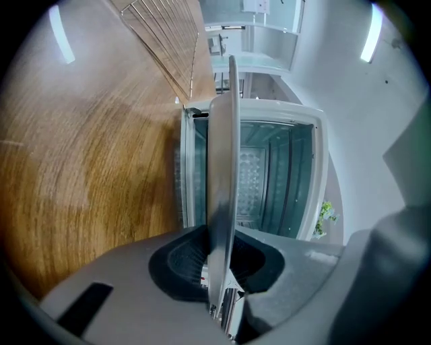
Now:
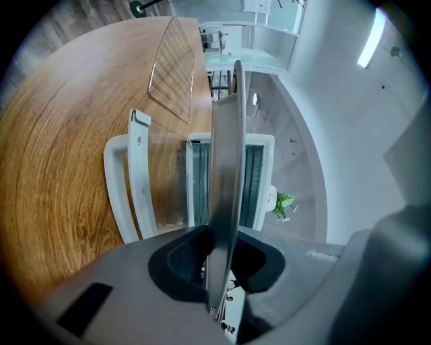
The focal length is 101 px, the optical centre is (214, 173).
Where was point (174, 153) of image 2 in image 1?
[157, 132]
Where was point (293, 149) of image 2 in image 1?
hidden
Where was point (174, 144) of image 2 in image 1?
[160, 116]
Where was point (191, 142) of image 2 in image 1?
[192, 115]
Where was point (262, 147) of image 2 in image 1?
[310, 128]
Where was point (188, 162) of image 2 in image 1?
[187, 152]
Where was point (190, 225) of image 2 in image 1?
hidden
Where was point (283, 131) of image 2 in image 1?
hidden
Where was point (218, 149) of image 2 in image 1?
moved
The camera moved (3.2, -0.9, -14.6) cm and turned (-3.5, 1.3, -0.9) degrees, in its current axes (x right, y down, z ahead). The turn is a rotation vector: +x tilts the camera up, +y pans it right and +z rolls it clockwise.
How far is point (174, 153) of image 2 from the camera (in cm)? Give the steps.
In image 1: (157, 132)
Lens distortion: too large to triangulate
Depth by eye ≈ 26.1 cm
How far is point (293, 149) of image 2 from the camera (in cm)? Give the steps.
In image 1: hidden, so can't triangulate
Depth by eye ≈ 287.9 cm
